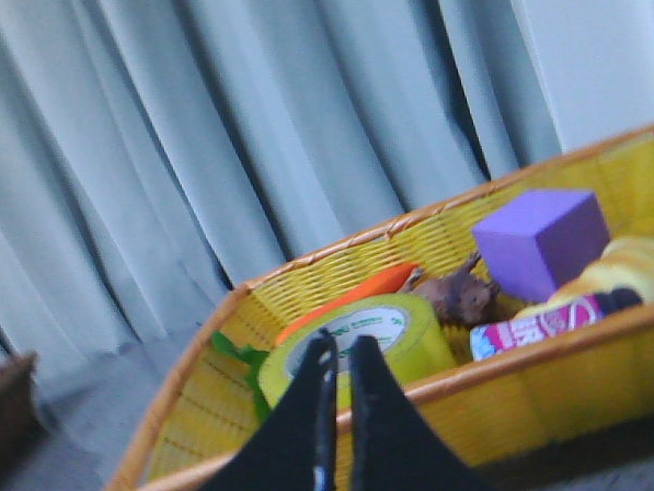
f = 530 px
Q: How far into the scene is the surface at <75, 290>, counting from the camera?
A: Looking through the camera, the surface at <75, 290> is about 72.1cm away.
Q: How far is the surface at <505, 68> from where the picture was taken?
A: The estimated depth of the surface at <505, 68> from the camera is 58.6cm.
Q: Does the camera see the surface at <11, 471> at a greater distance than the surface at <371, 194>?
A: No
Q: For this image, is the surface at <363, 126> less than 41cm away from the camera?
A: No
